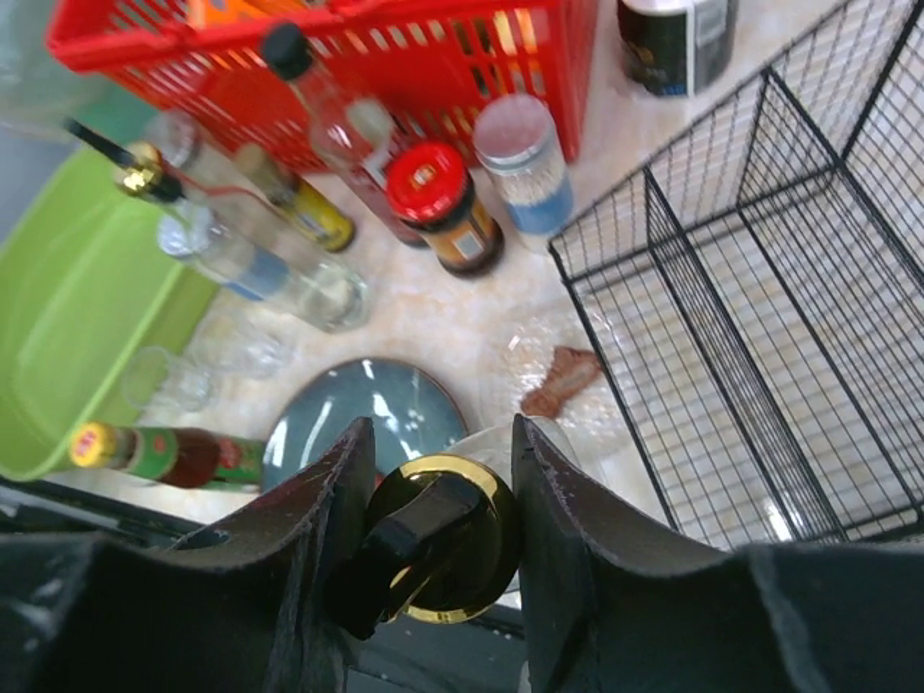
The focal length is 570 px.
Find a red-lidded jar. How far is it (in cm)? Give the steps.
Pixel: (430, 186)
Edges: (414, 228), (475, 196)
Span in the image = sqrt((475 - 414)^2 + (228 - 196)^2) = 69 px
Physical span ≈ 5.4 cm
Distance from the camera = focal length * physical span / span in the image = 570 * 5.4 / 69 = 44.6 cm
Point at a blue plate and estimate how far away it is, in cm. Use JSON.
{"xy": [419, 419], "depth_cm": 51.2}
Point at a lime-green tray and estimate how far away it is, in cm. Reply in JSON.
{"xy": [91, 292], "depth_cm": 72.0}
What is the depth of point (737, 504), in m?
0.420
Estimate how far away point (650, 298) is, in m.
0.482
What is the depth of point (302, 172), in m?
0.644
